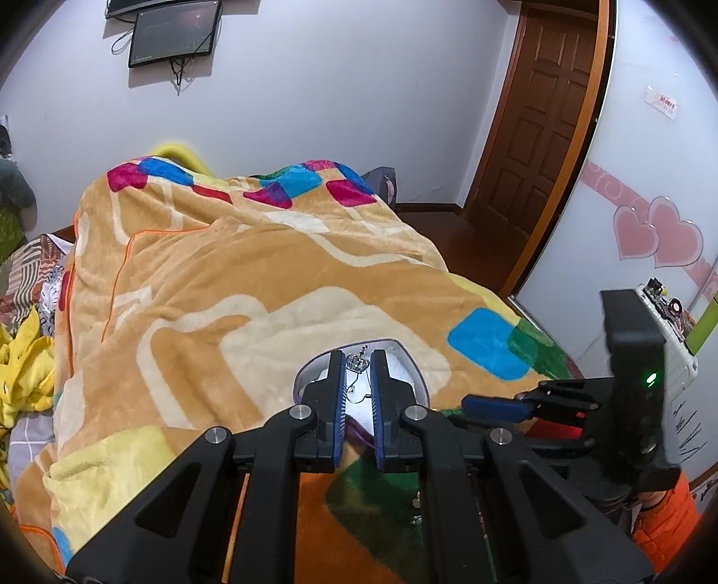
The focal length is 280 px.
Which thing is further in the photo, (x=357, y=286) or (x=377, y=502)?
(x=357, y=286)

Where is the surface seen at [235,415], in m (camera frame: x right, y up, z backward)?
(-0.097, -0.098, -0.184)

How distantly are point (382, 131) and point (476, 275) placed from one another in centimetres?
104.2

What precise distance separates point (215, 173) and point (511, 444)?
150.6cm

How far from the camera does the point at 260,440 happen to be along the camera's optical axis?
0.066 metres

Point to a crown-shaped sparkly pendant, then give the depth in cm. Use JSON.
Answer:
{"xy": [358, 362], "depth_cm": 21.7}

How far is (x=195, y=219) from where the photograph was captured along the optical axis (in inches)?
16.98

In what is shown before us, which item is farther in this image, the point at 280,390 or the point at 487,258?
the point at 487,258

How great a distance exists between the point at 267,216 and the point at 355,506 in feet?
1.831

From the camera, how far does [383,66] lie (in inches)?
45.72

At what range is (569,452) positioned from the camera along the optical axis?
102 mm

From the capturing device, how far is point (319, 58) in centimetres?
100.4

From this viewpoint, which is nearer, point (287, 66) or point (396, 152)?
point (287, 66)

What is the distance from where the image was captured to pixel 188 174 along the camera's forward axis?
1.784ft

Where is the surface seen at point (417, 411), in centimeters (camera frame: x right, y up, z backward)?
(1.8, -3.8, -7.9)

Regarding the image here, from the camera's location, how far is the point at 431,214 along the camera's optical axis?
209.8 centimetres

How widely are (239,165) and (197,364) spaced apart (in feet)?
4.363

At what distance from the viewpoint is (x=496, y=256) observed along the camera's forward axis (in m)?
1.828
